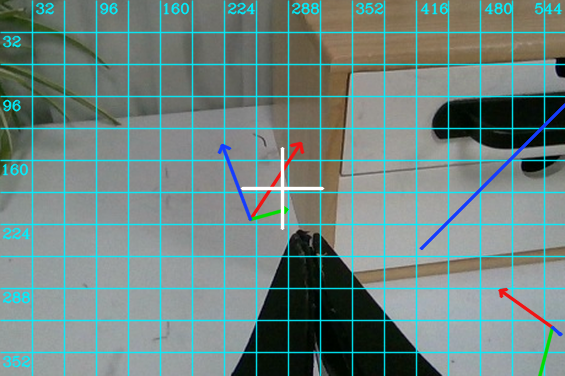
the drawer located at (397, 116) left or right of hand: right
